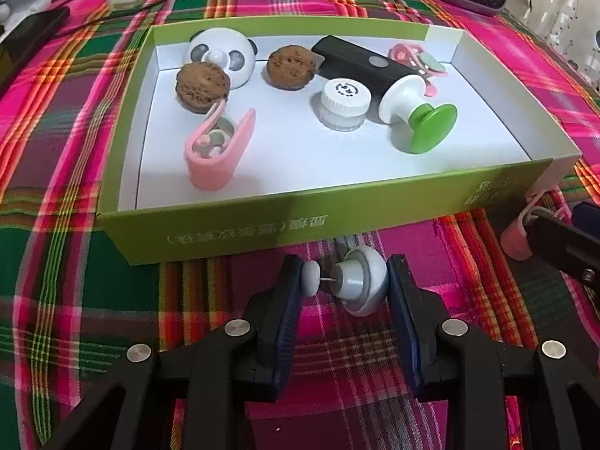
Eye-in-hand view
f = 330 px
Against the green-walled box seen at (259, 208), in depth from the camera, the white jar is farther.
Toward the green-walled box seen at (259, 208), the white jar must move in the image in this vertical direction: down.
